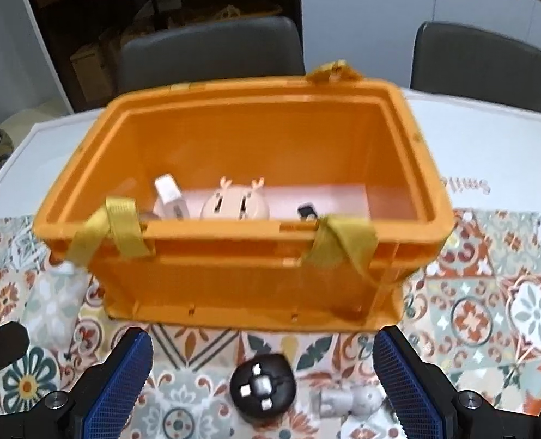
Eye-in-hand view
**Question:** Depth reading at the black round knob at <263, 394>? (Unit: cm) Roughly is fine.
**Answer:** 23cm.

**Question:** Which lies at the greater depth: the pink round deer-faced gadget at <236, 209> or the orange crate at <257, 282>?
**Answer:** I'd go with the pink round deer-faced gadget.

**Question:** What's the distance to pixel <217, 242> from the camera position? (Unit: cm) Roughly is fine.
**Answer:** Maybe 20cm.

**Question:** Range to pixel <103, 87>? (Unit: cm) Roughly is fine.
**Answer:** Roughly 110cm from the viewpoint.

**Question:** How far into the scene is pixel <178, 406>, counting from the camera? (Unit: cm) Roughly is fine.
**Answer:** Roughly 25cm.

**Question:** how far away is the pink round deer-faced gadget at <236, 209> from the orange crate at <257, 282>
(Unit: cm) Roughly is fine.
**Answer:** About 10cm apart.

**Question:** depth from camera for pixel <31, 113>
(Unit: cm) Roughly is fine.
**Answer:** I'd say 127cm.

